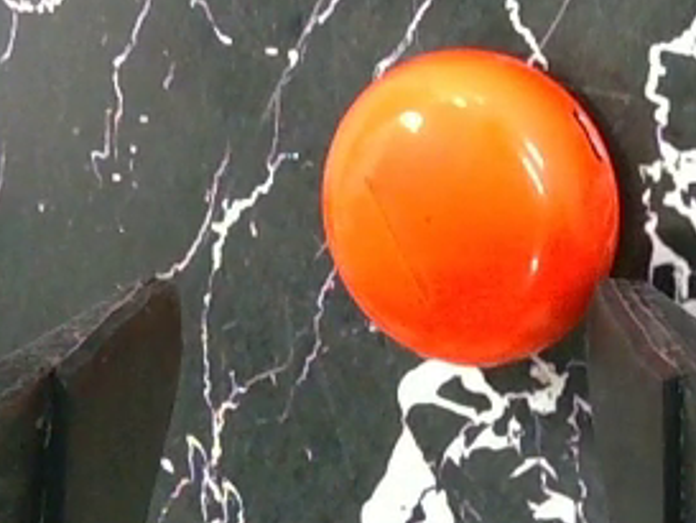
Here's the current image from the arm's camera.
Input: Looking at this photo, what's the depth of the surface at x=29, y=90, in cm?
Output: around 23.9 centimetres
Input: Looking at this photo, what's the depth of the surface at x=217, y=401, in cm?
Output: around 22.0 centimetres
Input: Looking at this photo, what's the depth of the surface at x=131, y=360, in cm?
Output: around 12.5 centimetres
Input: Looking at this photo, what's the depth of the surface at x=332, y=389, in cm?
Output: around 19.9 centimetres
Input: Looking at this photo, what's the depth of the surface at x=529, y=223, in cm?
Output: around 13.9 centimetres
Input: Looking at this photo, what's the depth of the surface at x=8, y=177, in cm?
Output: around 25.1 centimetres
